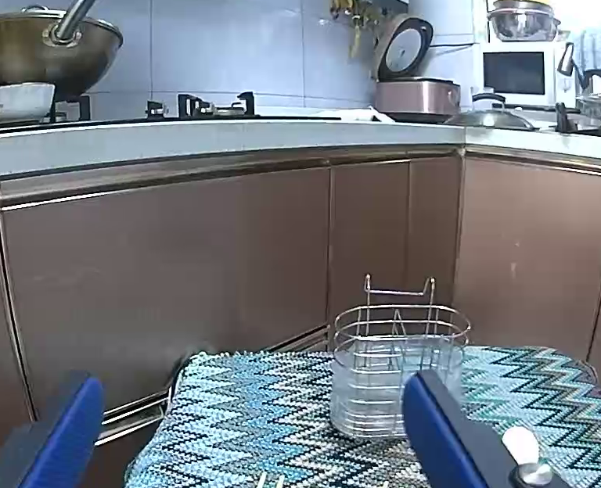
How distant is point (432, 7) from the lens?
5.755 ft

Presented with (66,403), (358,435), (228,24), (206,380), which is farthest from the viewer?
(228,24)

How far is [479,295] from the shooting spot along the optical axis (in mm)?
1310

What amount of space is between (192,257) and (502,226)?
2.993 ft

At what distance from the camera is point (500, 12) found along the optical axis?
5.110ft

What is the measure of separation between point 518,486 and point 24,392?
1.859 ft

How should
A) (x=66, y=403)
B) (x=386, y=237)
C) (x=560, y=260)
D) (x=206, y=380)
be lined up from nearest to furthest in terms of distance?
1. (x=66, y=403)
2. (x=206, y=380)
3. (x=386, y=237)
4. (x=560, y=260)

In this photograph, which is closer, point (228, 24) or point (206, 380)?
point (206, 380)

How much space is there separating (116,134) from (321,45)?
1248 mm

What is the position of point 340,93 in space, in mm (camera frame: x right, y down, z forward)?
(152, -552, 1708)

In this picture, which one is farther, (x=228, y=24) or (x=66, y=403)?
(x=228, y=24)

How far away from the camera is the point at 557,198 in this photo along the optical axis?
1110 millimetres

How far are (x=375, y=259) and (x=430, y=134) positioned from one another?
1.101 feet

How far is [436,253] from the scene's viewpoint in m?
1.235

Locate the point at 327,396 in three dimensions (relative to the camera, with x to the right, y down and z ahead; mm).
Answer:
(36, 193, 591)

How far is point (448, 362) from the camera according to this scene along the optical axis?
1.613 ft

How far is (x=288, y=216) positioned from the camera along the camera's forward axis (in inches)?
30.75

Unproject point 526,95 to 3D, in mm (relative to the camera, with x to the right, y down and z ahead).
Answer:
(833, -535, 1562)

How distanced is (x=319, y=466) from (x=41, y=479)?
0.426 metres

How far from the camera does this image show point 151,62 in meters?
1.137

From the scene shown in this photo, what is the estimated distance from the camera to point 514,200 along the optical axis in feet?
3.917

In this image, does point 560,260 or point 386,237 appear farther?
point 560,260

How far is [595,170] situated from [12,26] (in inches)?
48.94
